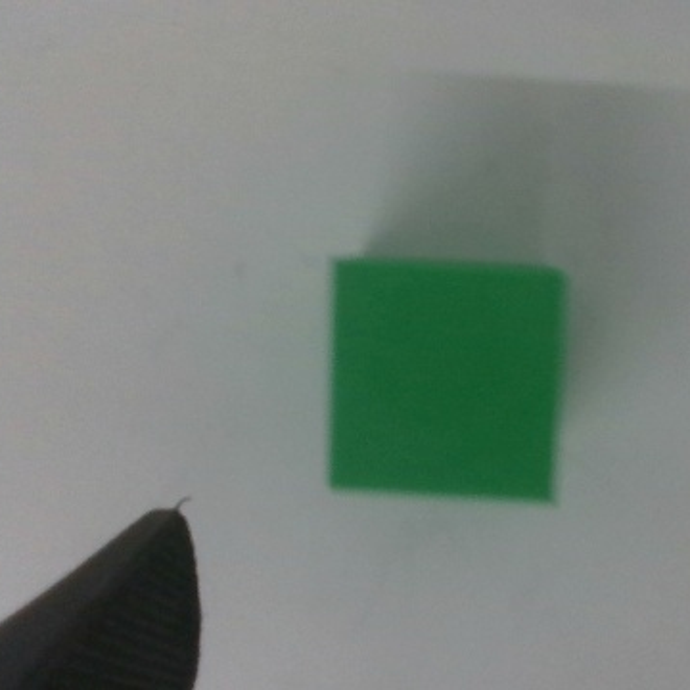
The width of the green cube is 4.8 cm.
